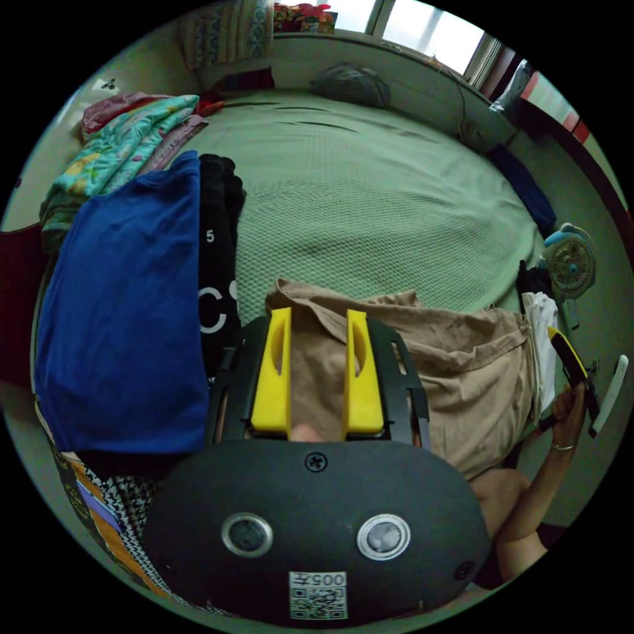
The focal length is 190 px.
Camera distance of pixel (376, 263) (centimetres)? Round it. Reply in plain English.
Around 35cm.

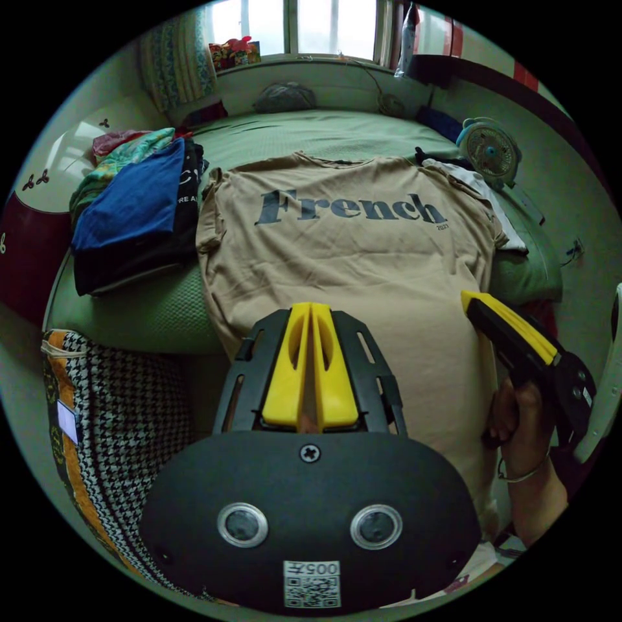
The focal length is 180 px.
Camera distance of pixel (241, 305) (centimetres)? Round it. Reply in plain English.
Around 33cm.

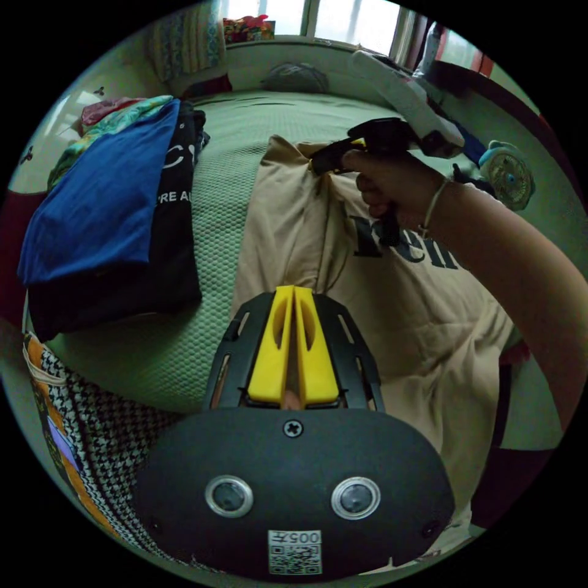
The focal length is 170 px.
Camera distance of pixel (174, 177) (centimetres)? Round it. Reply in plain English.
Around 19cm.

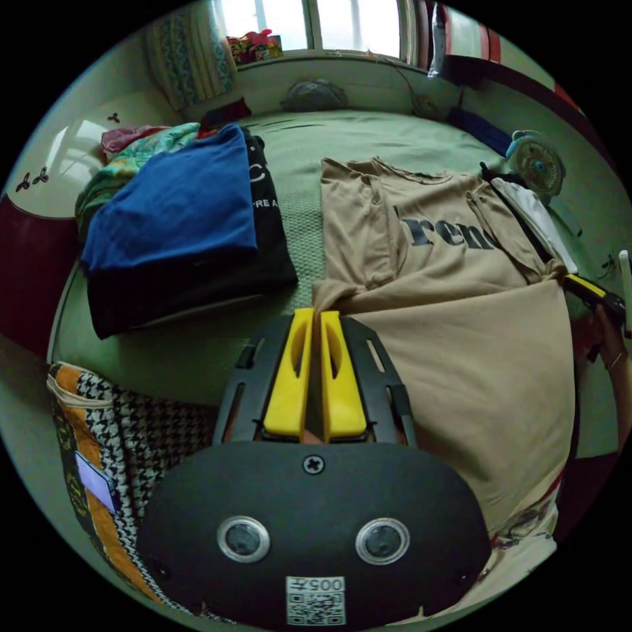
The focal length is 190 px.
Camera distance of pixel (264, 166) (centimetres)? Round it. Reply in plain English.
Around 32cm.

